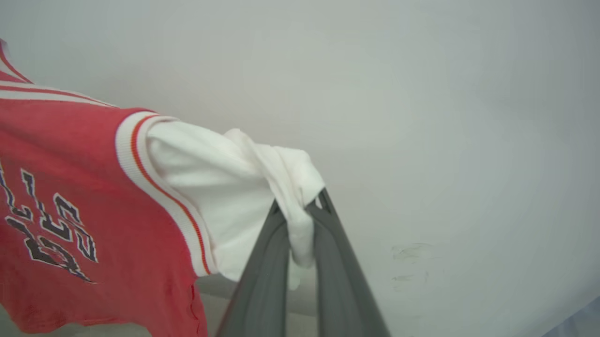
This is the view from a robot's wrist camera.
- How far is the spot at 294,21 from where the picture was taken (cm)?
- The spot at 294,21 sits about 25.1 centimetres away.
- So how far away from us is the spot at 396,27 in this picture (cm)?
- That's 24.0 centimetres.
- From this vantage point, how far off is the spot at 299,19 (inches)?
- 9.8 inches or so.
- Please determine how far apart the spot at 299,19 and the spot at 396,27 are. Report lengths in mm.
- I get 105 millimetres.
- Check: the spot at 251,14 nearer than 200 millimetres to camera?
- no
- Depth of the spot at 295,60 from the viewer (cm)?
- The spot at 295,60 sits about 26.9 centimetres away.
